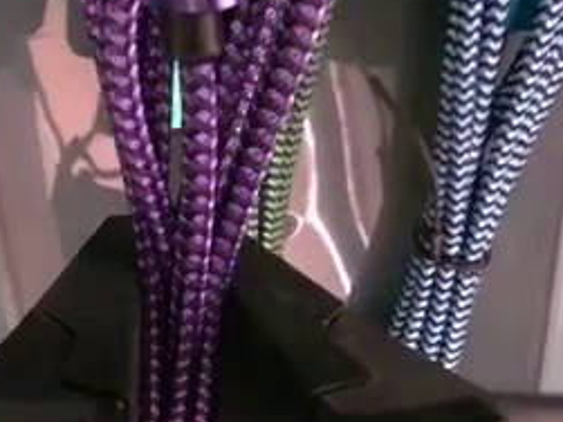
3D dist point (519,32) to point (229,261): 8cm.
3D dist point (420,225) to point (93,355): 10cm.
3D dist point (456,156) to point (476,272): 3cm.
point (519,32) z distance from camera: 14cm.
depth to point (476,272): 16cm.
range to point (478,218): 15cm.
